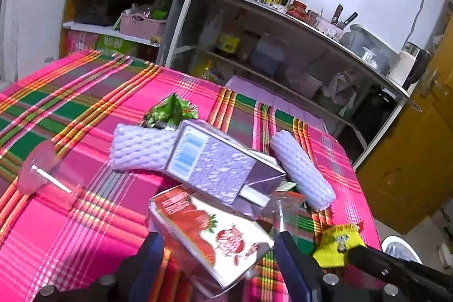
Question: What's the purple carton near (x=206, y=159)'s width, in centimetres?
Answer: I'd estimate 3.8 cm.

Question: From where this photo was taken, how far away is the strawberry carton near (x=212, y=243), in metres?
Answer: Somewhere near 0.125 m.

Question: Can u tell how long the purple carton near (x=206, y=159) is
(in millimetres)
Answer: Best guess, 67 mm.

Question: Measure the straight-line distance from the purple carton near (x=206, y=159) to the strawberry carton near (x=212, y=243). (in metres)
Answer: Close to 0.050 m.

